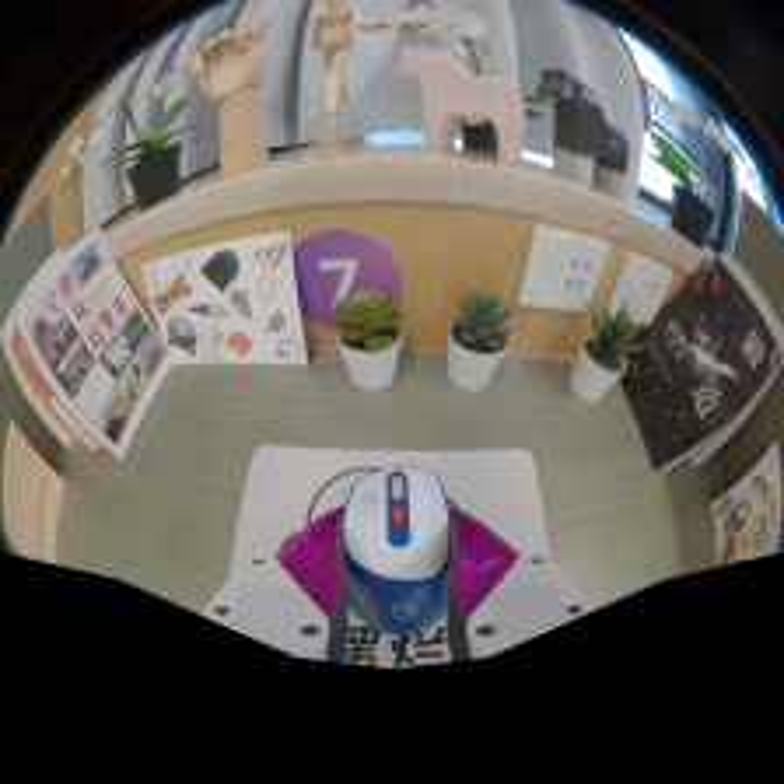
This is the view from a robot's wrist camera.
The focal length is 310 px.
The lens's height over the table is 24.3cm.
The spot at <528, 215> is 17.1cm above the table.
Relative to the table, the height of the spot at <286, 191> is 18.9cm.
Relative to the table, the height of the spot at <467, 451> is 0.0cm.
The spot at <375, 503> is 11.5cm above the table.
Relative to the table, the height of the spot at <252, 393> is 0.0cm.
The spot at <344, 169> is 20.3cm above the table.
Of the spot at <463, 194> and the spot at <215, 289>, the spot at <215, 289> is lower.
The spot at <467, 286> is 8.9cm above the table.
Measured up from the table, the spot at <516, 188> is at 19.5cm.
